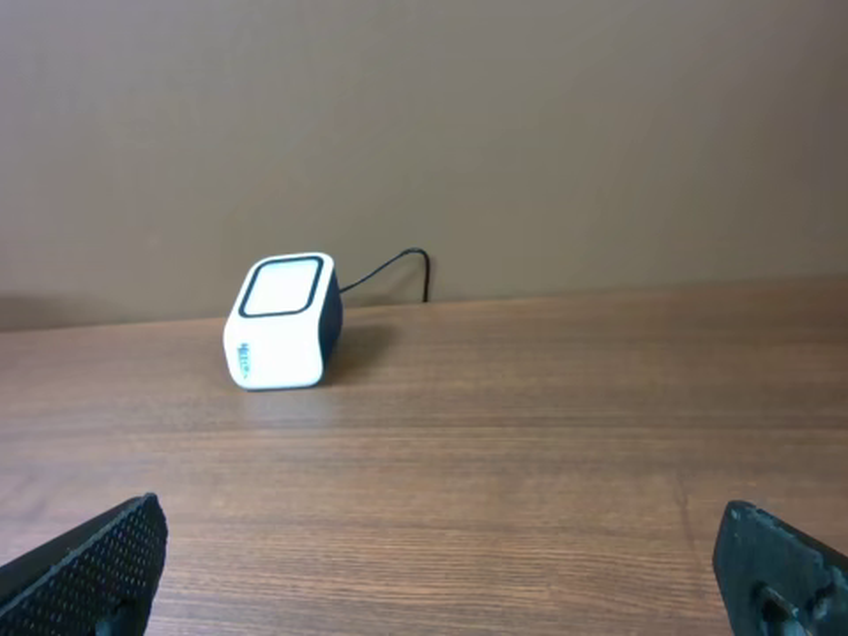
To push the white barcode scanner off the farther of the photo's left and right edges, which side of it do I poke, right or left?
Left
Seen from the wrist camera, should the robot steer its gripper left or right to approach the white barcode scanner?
Left
